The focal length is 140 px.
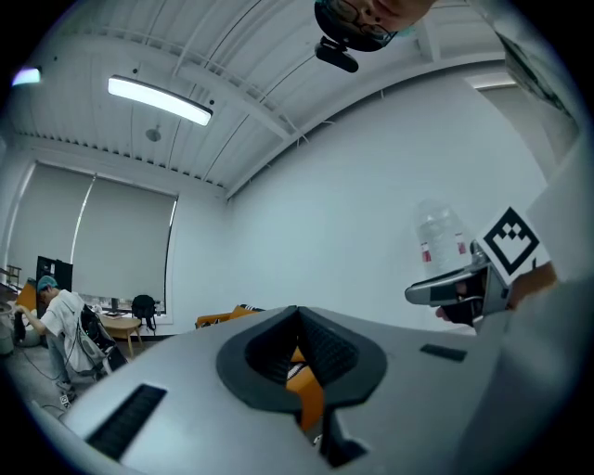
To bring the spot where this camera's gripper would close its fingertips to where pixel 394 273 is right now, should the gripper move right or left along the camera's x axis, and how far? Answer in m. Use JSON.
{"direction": "right", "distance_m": 0.683}

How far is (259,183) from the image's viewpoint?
2300mm

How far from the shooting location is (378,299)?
0.887 m

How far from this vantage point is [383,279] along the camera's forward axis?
2.928 ft

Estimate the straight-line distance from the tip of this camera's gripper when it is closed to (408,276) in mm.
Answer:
1029

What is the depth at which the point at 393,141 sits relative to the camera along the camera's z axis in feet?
3.141

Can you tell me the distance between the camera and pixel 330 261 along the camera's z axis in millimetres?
1207

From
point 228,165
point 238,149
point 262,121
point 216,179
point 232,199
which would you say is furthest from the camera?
point 232,199

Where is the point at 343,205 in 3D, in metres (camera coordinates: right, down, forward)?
(0.429, -0.289, 1.215)

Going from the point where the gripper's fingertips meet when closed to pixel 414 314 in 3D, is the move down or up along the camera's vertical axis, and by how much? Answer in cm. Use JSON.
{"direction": "down", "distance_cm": 45.9}

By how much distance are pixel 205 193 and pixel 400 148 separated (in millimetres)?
3305

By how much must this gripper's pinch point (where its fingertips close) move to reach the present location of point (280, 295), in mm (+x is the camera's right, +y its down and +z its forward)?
(-188, 614, 1418)

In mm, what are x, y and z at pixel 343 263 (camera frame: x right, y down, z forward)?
(395, 223, 1125)

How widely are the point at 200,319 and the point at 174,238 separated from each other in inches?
60.22

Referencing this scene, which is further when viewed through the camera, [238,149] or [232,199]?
[232,199]

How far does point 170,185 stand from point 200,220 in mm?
947

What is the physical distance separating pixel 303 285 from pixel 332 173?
1183 millimetres

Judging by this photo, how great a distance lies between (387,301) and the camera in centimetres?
84.1

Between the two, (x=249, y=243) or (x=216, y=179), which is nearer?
(x=249, y=243)

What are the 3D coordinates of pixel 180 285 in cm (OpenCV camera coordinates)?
(-205.3, 85.1, 199.2)

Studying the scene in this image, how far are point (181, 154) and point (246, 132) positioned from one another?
124.3 cm

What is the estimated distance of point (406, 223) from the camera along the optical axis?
0.847 m

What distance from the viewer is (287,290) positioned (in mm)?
1480

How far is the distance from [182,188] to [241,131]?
171.9 cm

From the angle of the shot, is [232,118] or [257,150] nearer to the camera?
[232,118]

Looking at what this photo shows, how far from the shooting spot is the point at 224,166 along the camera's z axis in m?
2.271

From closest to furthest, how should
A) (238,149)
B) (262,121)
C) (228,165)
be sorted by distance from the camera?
(262,121) → (238,149) → (228,165)
